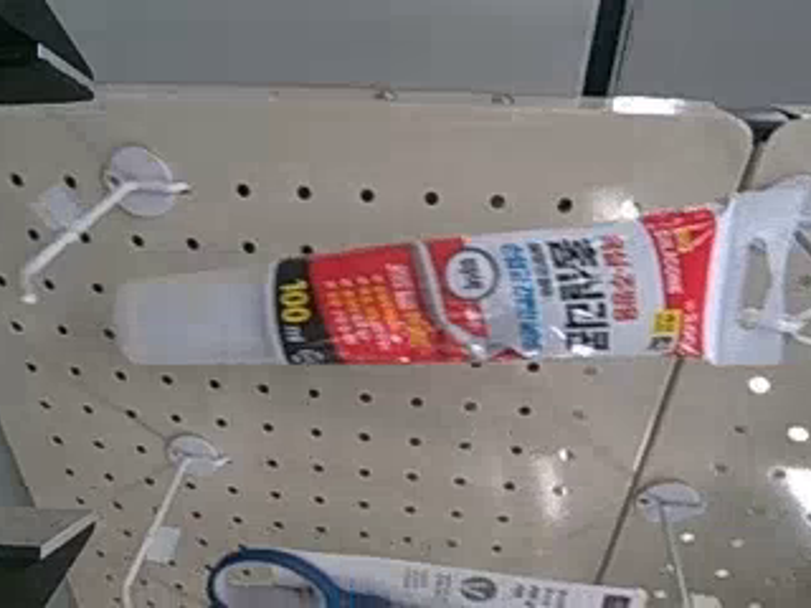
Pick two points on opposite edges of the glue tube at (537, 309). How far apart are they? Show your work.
Physical size ~ 19.1 cm
Edges: (189, 364), (785, 270)
Size in the image = sqrt((785 - 189)**2 + (364 - 270)**2) = 603 px
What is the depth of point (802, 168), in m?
0.22
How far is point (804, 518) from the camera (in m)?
0.31
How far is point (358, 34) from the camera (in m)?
0.24
